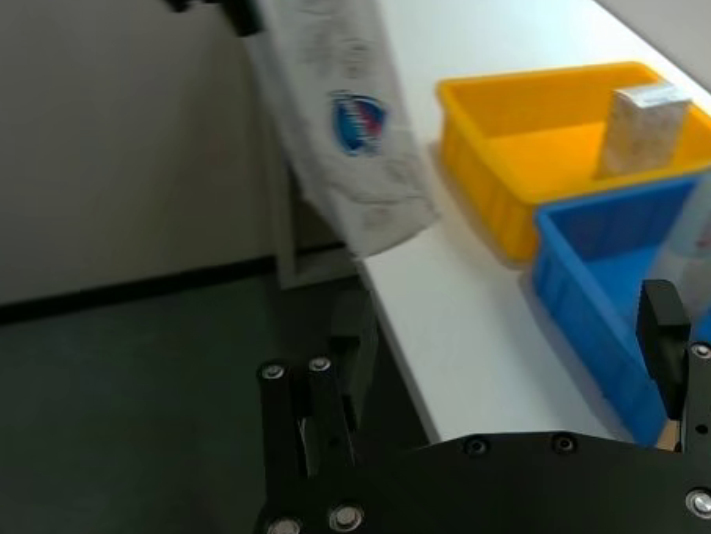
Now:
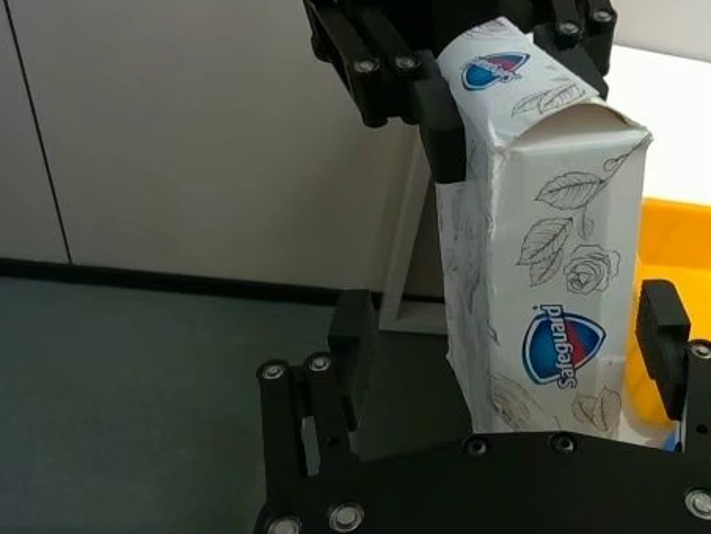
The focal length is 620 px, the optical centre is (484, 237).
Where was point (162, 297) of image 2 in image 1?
[51, 325]
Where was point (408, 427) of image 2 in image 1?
hidden
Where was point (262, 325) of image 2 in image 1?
[166, 319]
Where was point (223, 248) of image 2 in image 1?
[99, 257]
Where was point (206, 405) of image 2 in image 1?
[135, 408]
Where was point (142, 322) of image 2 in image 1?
[38, 354]
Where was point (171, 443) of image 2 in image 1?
[112, 452]
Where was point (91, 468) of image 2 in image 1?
[36, 501]
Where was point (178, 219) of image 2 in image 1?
[39, 240]
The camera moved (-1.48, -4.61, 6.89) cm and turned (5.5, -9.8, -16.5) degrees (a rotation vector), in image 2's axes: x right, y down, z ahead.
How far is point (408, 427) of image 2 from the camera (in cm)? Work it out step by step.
Same point in image 1: hidden, so can't triangulate
Estimated depth ~ 109.9 cm
